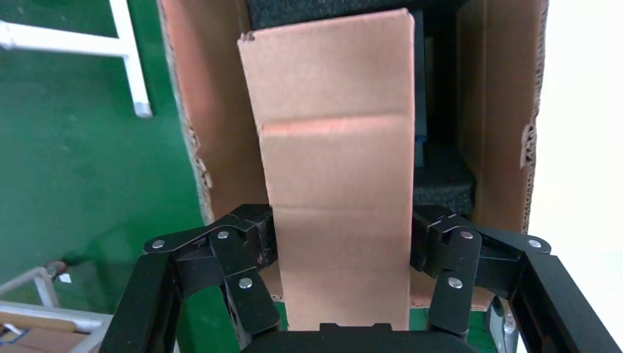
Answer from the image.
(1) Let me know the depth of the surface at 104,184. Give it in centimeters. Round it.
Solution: 143 cm
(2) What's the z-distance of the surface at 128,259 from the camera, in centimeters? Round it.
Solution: 158 cm
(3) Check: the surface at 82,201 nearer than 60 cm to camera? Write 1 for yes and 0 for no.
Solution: 0
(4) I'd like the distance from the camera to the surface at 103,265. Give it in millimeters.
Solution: 1618 mm
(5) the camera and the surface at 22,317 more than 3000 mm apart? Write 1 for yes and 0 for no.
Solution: 0
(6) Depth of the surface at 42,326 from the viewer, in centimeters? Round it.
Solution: 116 cm
